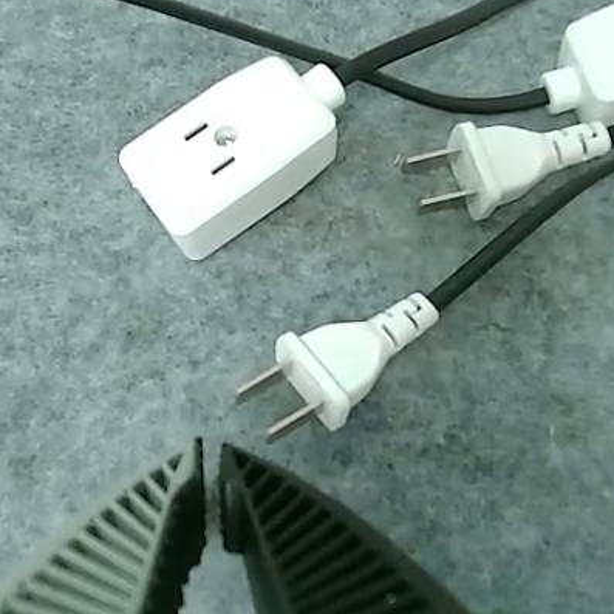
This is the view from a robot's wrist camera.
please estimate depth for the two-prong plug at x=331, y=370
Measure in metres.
around 0.142 m
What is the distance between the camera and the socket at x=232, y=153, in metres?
around 0.150 m
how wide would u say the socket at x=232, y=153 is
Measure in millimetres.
around 29 mm
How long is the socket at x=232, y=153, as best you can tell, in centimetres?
around 5.0 cm
